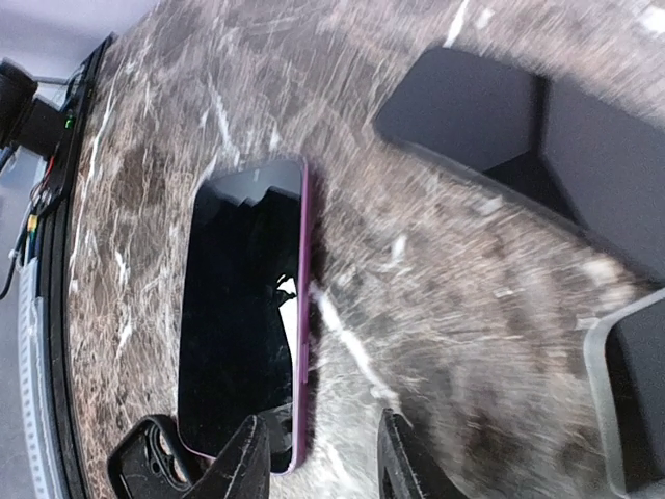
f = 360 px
Find which of the point at <25, 266> and the point at <572, 337> lies farther from the camera.
Answer: the point at <25, 266>
What's the distance from my viewpoint to the point at <623, 218>?
Answer: around 0.100 m
distance from the point at <603, 186> to the point at <572, 337>?
Answer: around 0.059 m
What is the depth value of the point at <555, 242>?
Answer: around 0.116 m
I'd like the distance from the camera to the point at <601, 243>.
Answer: around 0.103 m
